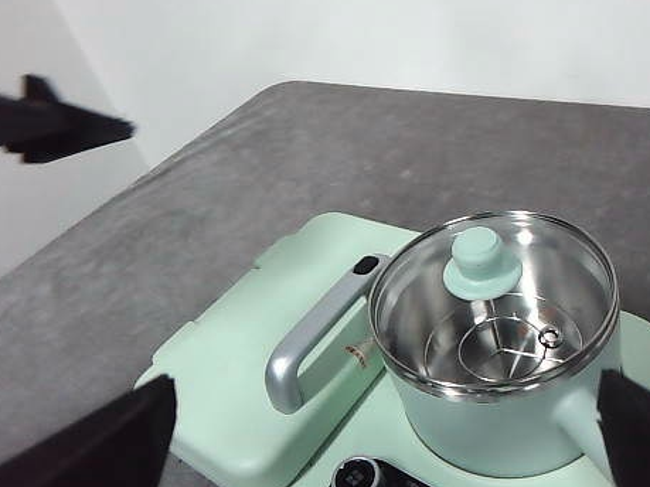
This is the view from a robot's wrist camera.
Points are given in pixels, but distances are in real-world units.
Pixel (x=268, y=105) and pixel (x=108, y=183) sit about 29 inches from each other.
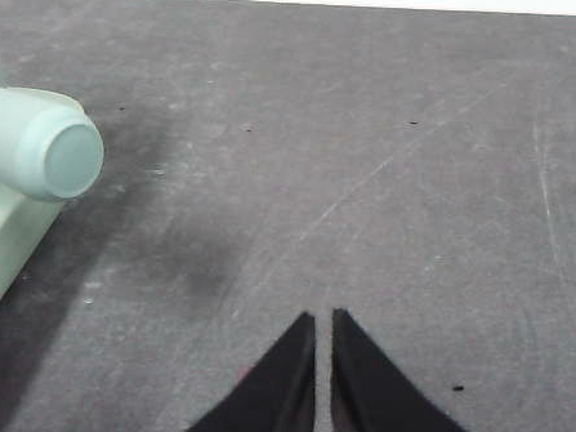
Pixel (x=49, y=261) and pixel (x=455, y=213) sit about 9 inches from each other.
